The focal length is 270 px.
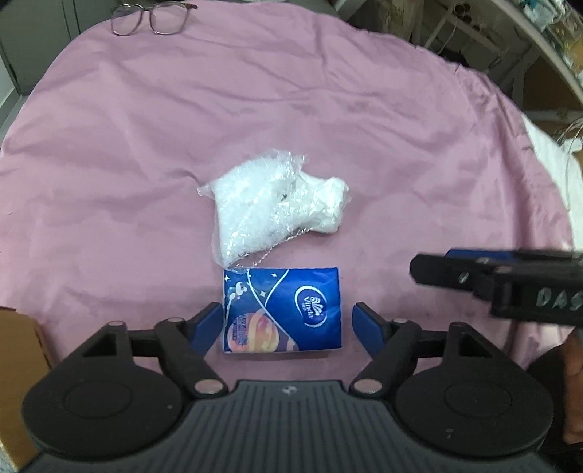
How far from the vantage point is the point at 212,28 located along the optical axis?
0.265m

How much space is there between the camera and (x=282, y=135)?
224 mm

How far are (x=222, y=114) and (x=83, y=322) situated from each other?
0.679ft

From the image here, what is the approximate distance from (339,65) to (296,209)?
228 millimetres

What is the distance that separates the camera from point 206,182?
0.197 meters

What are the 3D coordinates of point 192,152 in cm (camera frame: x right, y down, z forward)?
(-7.8, -7.4, 20.4)

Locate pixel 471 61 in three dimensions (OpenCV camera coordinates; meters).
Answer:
(0.717, -0.711, 0.698)

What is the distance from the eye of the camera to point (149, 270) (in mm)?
167

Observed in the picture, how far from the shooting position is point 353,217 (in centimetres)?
20.7

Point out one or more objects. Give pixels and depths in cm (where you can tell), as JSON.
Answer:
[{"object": "clear plastic bag", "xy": [277, 209]}, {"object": "wrinkled pink cloth", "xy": [145, 153], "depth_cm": 19.5}, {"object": "blue tissue pack", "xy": [283, 309], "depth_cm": 14.9}, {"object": "cardboard box", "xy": [22, 342]}]

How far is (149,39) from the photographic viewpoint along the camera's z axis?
0.241m

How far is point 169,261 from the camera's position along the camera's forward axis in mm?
172

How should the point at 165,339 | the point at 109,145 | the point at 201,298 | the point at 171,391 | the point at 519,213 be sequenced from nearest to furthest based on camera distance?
the point at 171,391 < the point at 165,339 < the point at 201,298 < the point at 109,145 < the point at 519,213

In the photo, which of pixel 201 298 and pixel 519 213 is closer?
pixel 201 298

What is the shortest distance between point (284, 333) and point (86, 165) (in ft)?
0.695

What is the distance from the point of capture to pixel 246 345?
0.460 feet

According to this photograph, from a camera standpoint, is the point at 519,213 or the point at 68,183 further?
the point at 519,213

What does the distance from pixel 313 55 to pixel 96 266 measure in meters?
0.322
